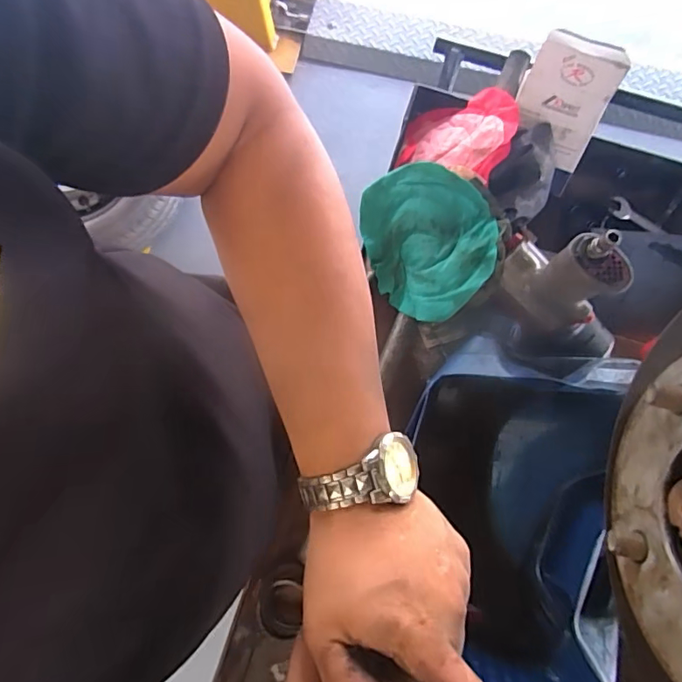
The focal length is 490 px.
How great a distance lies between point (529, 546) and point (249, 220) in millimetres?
479

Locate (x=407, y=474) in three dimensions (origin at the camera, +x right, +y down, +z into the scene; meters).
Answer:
(0.040, 0.078, 0.304)

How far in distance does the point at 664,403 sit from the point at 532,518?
375 millimetres

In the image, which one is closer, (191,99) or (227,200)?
(191,99)

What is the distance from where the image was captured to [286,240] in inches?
10.91

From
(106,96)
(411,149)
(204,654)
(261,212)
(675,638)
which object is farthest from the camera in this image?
(411,149)

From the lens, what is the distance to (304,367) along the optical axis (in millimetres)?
284

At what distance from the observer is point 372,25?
1.426 meters

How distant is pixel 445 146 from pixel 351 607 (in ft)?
1.539

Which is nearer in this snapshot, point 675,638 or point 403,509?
point 675,638

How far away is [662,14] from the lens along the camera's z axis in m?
1.176

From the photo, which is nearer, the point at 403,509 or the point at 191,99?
the point at 191,99

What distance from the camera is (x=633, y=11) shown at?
1206 mm

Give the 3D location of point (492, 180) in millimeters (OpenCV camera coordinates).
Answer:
(166, -177, 519)

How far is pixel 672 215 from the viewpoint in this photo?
57.4 centimetres

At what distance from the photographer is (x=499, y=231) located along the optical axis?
494mm

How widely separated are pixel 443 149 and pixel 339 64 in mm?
1135

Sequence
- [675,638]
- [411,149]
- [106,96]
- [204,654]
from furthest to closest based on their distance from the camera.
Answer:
[411,149] → [204,654] → [675,638] → [106,96]

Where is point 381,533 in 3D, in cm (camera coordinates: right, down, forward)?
(2.3, 10.4, 28.2)

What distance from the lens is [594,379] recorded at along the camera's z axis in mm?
444

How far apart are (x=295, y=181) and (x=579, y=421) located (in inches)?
16.59

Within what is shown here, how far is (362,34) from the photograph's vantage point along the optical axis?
1434 millimetres

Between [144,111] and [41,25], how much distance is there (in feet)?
0.164
